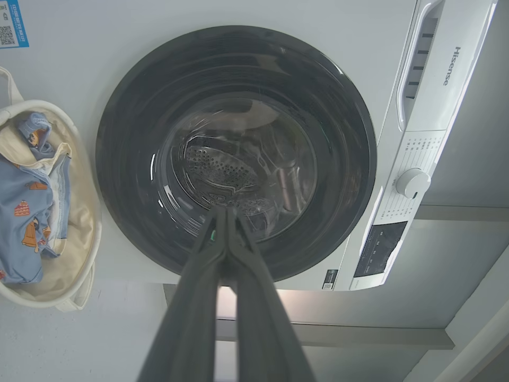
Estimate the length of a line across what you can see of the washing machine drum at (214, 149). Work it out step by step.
Actual size ≈ 46.3 cm
Edges: (97, 141), (375, 161)
Size in pixels = √((375 - 97)² + (161 - 141)²) = 279 px
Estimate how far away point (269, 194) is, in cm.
54.1
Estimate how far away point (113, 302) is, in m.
1.050
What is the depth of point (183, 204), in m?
0.563
